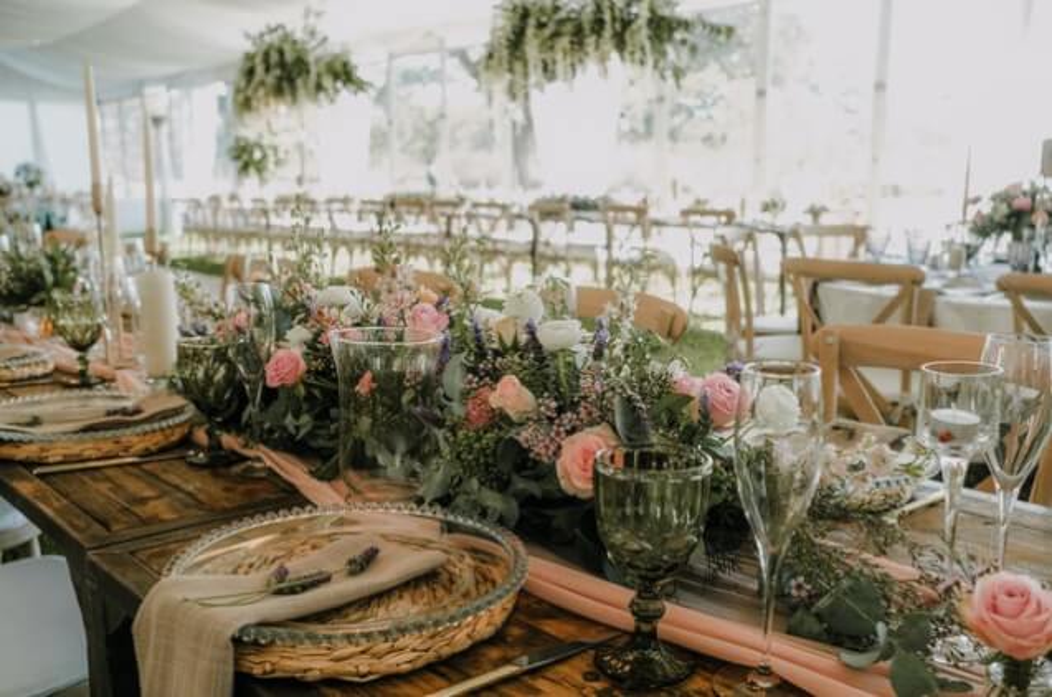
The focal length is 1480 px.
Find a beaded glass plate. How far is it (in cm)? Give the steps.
Pixel: (393, 610)
Edges: (165, 570), (522, 583)
Apparent span = √((522 - 165)² + (583 - 570)²) = 357 px
True span ≈ 32.4 cm
Depth = focal length · true span / apparent span = 1480 · 32.4 / 357 = 134.3 cm
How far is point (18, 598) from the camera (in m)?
1.919
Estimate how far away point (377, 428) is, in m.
1.436
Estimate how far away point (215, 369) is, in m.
1.750
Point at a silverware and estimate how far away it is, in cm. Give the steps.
Pixel: (106, 463)
Edges: (30, 471), (189, 451)
Apparent span = √((189 - 30)² + (471 - 451)²) = 160 px
True span ≈ 18.3 cm
Depth = focal length · true span / apparent span = 1480 · 18.3 / 160 = 169.3 cm
